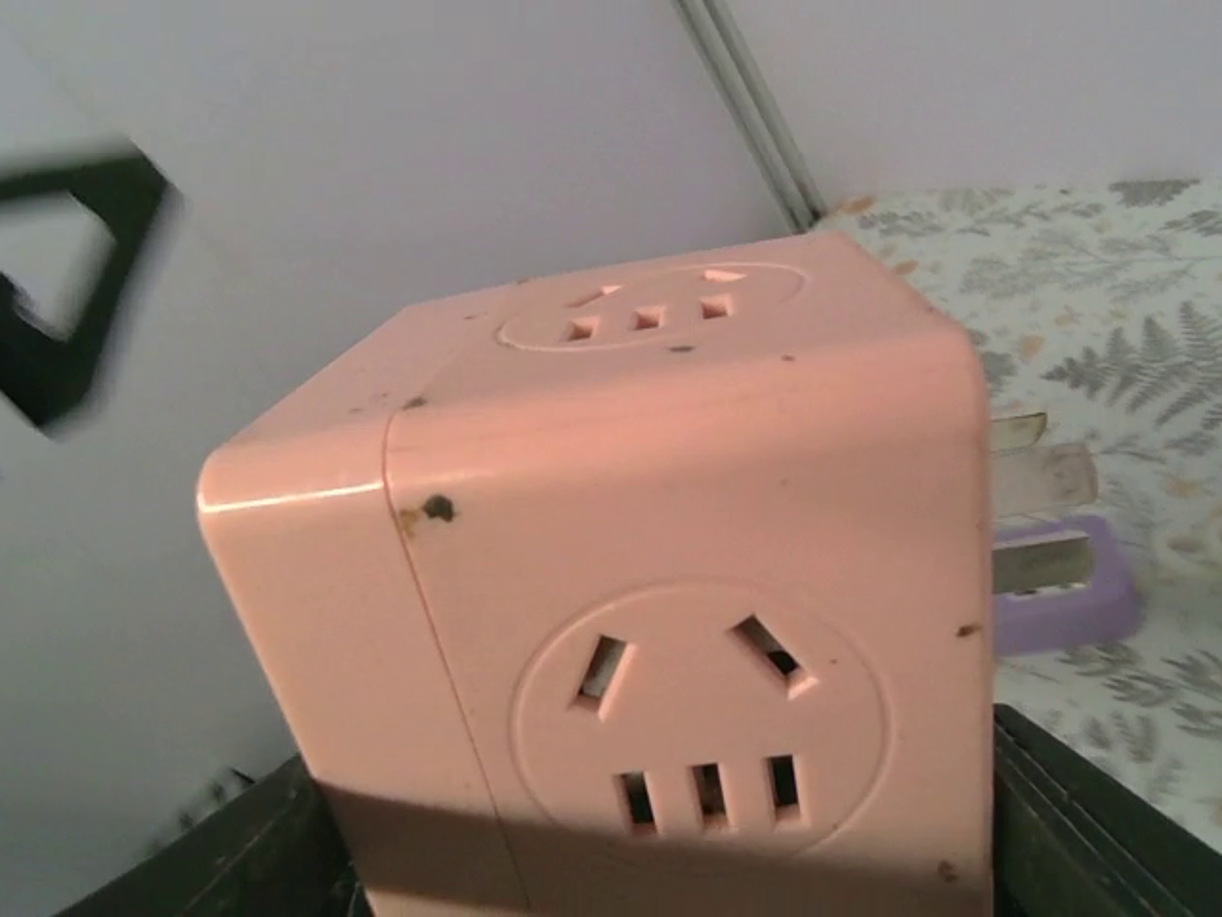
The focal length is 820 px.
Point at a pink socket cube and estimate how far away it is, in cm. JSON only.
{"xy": [598, 524], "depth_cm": 6.1}
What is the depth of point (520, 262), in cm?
68.6
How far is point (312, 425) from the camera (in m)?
0.066
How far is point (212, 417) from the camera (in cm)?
58.1
